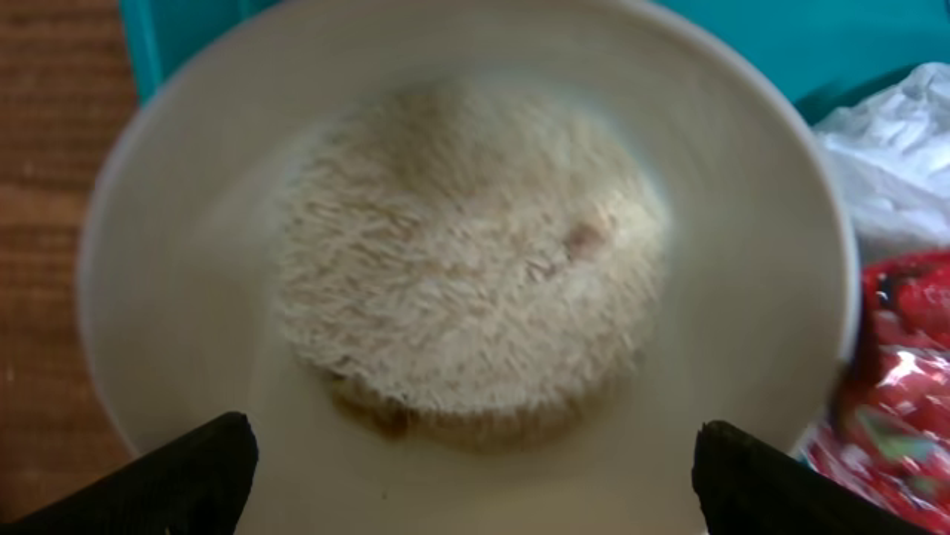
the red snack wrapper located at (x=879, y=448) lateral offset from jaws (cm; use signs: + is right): 7.5
